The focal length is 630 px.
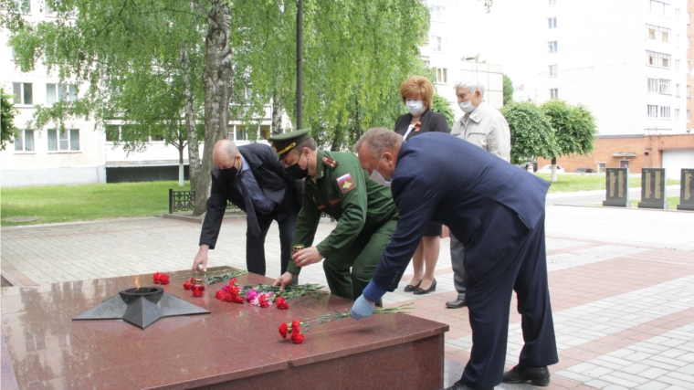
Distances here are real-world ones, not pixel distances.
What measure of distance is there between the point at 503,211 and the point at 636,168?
169 ft

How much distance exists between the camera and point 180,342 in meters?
3.38

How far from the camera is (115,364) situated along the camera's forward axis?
300 centimetres

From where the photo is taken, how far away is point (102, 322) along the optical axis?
12.6ft

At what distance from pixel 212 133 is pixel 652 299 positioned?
10.8m

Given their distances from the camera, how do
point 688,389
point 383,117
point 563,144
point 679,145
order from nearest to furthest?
point 688,389 < point 383,117 < point 563,144 < point 679,145

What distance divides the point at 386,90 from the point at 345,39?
147cm

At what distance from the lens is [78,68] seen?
16328 millimetres

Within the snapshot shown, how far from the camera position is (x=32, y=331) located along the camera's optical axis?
3643 mm

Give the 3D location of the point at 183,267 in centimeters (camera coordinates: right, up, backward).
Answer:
(-223, -98, -858)

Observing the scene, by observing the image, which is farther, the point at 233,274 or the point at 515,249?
the point at 233,274

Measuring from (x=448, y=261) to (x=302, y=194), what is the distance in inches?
162

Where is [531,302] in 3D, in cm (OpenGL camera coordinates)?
(107, -63, -365)

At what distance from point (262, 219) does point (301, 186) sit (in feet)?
1.61

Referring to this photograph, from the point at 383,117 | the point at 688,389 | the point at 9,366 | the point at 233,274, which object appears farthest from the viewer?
the point at 383,117

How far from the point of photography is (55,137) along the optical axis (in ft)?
127

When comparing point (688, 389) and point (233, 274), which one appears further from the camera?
point (233, 274)

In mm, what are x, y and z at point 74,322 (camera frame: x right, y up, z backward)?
(-1656, -777, -3826)

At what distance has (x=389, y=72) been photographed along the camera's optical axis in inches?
531

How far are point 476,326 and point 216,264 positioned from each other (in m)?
5.95

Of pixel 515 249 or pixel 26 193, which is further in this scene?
pixel 26 193

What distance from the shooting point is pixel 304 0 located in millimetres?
12109

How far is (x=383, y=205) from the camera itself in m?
4.45
